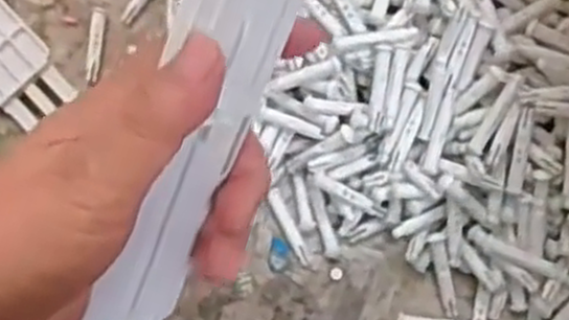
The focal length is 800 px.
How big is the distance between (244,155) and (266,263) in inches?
3.98

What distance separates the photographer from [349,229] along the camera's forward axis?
375mm

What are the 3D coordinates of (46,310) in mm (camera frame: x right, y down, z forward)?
(-71, 45, 251)

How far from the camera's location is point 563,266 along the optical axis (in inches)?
14.08

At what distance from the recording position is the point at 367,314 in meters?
0.36

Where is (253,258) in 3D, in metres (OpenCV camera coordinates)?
(-0.014, 0.046, 0.374)

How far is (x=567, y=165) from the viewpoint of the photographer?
0.35 meters

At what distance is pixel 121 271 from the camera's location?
287 millimetres

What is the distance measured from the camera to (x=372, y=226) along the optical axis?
37.3 centimetres

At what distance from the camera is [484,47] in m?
0.35

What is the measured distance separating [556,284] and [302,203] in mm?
122

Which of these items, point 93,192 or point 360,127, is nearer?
point 93,192

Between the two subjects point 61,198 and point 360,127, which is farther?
point 360,127

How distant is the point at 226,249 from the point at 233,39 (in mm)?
80

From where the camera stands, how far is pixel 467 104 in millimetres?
357

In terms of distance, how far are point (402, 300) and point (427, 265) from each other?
0.067 feet

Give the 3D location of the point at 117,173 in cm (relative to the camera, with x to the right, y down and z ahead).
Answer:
(-4.7, 0.4, 23.3)

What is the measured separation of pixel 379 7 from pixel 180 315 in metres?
0.17

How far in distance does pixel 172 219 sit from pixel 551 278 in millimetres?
173

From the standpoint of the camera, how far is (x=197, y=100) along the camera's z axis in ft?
0.77
